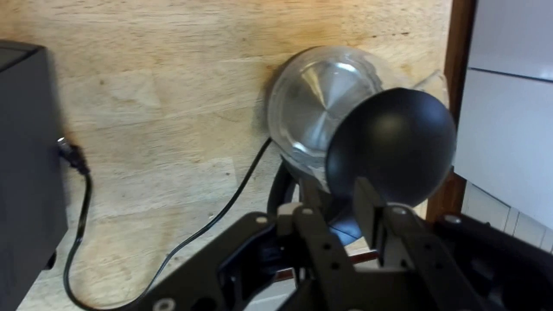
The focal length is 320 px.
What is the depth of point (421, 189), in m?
0.268
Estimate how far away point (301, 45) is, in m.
0.401
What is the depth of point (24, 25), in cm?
33.3
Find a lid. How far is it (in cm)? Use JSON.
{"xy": [391, 142], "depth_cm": 24.9}
